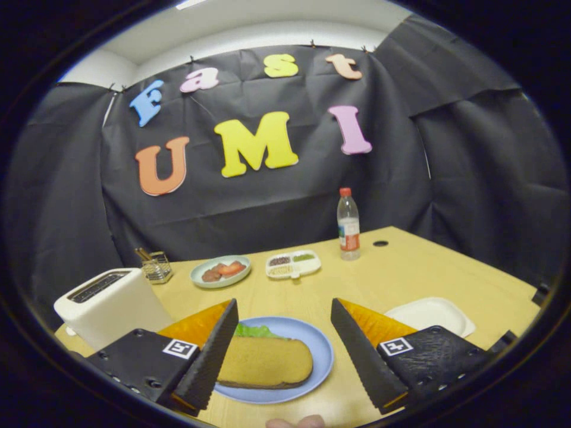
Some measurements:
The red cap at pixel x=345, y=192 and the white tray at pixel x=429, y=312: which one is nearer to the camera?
the white tray
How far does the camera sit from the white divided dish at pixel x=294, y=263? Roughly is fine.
0.56 metres
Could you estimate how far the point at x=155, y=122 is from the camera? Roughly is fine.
0.76 metres
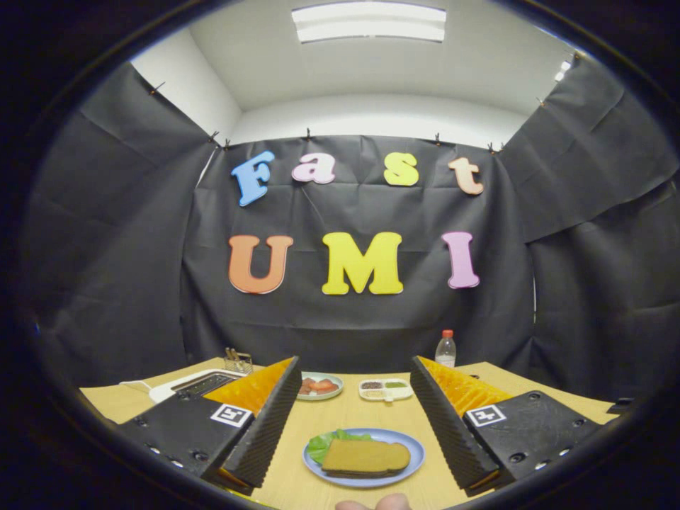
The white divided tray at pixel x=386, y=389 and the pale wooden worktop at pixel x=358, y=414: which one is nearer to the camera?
the pale wooden worktop
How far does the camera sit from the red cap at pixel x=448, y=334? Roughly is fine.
0.58 metres
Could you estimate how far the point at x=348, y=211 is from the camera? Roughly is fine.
1.08 metres
